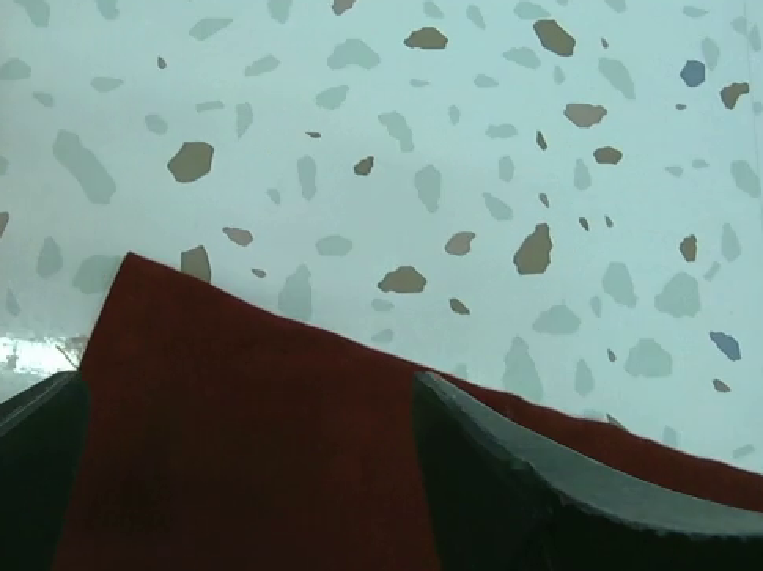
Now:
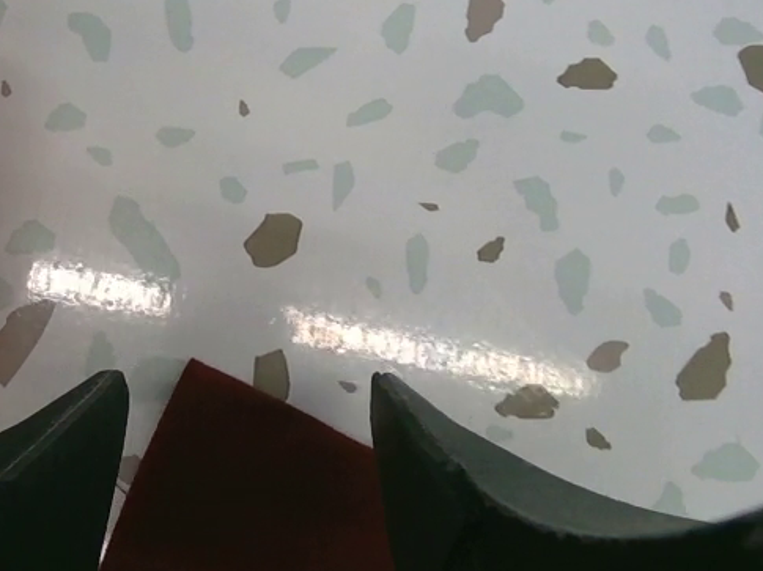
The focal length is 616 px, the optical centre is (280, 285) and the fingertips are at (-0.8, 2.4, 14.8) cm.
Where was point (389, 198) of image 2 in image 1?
[281, 129]
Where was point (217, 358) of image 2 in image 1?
[150, 252]
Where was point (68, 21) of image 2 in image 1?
out of view
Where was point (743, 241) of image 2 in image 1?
[551, 157]
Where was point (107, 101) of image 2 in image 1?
[49, 57]
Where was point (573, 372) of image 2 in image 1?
[435, 255]
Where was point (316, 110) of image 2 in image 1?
[220, 64]
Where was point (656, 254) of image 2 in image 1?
[489, 167]
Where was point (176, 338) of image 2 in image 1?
[114, 240]
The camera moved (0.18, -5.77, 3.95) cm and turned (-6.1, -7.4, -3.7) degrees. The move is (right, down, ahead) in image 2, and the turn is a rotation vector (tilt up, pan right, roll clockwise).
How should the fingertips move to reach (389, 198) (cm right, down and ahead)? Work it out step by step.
Match in image 1: (281, 129)
Lens distortion: small
Corrected for the turn = (281, 129) rotated by (6.1, 7.4, 3.7) degrees = (375, 58)
Parallax in y = 58 - 198 = -140 px
Pixels from centre = 58 - 285 = -227 px
Depth = (focal length * move down - pixels from centre * move ahead) / parallax = (616 * (-5.77) - (-227) * 3.95) / (-140) = (-3554.32 - (-896.65)) / (-140) = -2657.67 / (-140) = 19.0 cm
Right of the camera = (x - centre x) * depth / focal length = (389 - 280) * 19.0 / 616 = 3.4 cm
Down from the camera = (y - centre y) * depth / focal length = (198 - 285) * 19.0 / 616 = -2.7 cm
Offset = (right, down, depth) - fingertips = (3.4, -2.7, 19.0) - (-0.8, 2.4, 14.8) = (4.2, -5.1, 4.2) cm
If I closed now, would that point be between the fingertips? no
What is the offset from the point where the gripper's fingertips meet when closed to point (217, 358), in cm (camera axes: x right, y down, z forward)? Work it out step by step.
Match in image 1: (150, 252)
Lens distortion: small
Corrected for the turn = (150, 252) rotated by (6.1, 7.4, 3.7) degrees = (235, 181)
Parallax in y = 181 - 358 = -177 px
Pixels from centre = 181 - 285 = -104 px
Depth = (focal length * move down - pixels from centre * move ahead) / parallax = (616 * (-5.77) - (-104) * 3.95) / (-177) = (-3554.32 - (-410.8)) / (-177) = -3143.52 / (-177) = 17.8 cm
Right of the camera = (x - centre x) * depth / focal length = (217 - 280) * 17.8 / 616 = -1.8 cm
Down from the camera = (y - centre y) * depth / focal length = (358 - 285) * 17.8 / 616 = 2.1 cm
Offset = (right, down, depth) - fingertips = (-1.8, 2.1, 17.8) - (-0.8, 2.4, 14.8) = (-1.0, -0.3, 3.0) cm
If I closed now, would that point be between the fingertips? no
